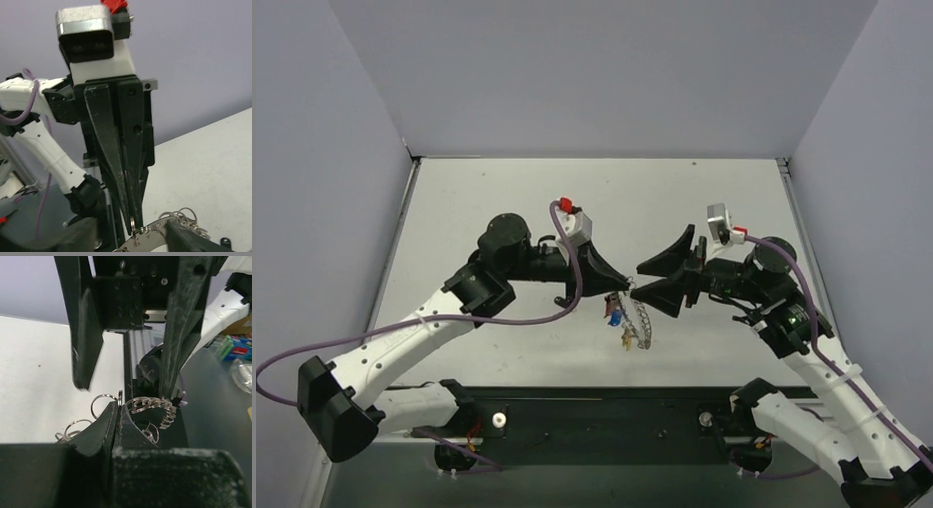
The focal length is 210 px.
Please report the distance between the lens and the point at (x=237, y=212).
The depth is 465 millimetres.
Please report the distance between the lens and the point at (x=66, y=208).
The depth is 680 millimetres.
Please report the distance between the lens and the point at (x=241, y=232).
The depth is 425 millimetres.
